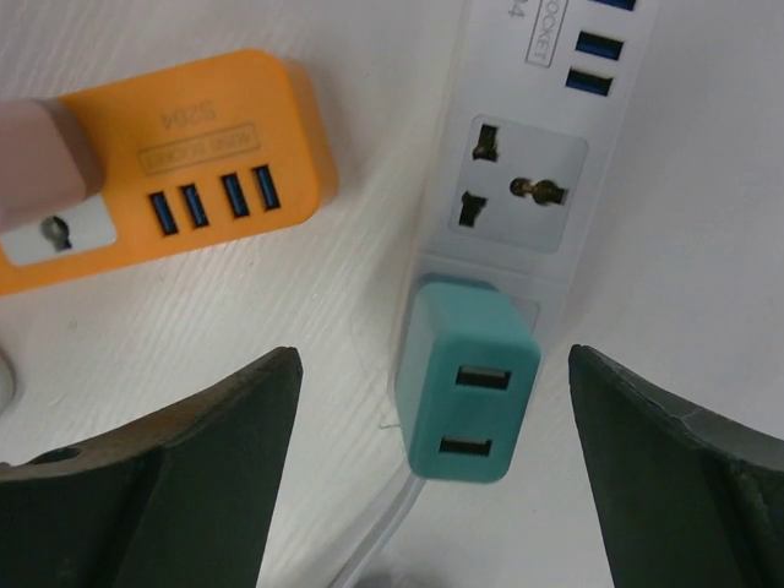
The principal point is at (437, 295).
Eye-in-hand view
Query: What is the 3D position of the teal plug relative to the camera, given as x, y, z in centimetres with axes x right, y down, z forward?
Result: (0.7, 1.9, 12.1)
